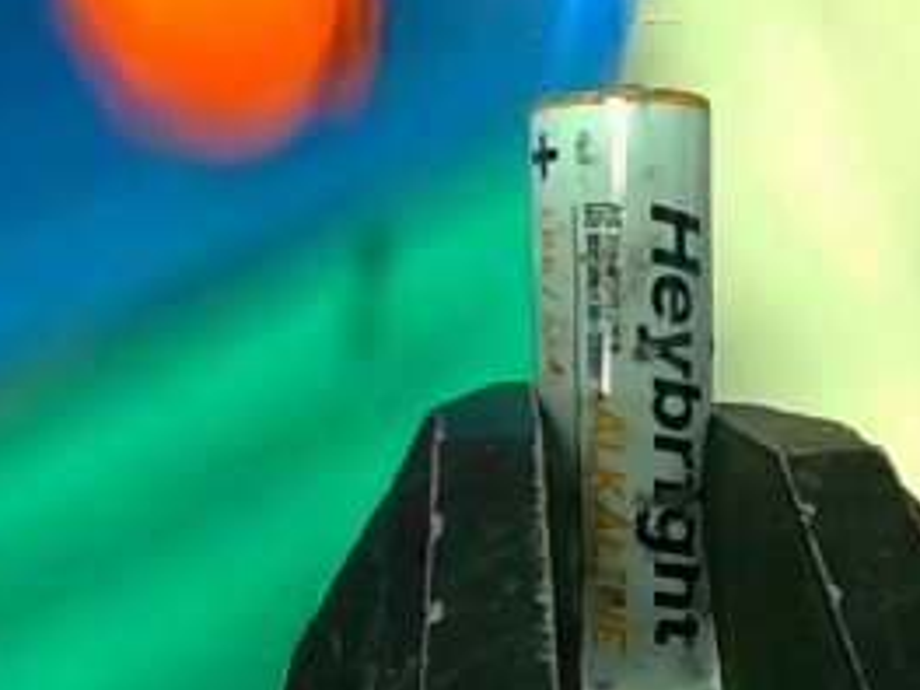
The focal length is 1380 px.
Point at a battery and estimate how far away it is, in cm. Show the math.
Location: (620, 408)
Edge pixels: (554, 418), (708, 414)
Apparent span = sqrt((708 - 554)^2 + (418 - 414)^2) = 154 px
True span ≈ 1.2 cm
Distance = focal length * true span / apparent span = 1380 * 1.2 / 154 = 10.8 cm
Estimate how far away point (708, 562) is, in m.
0.104
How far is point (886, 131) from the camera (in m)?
0.260
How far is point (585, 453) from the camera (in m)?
0.104
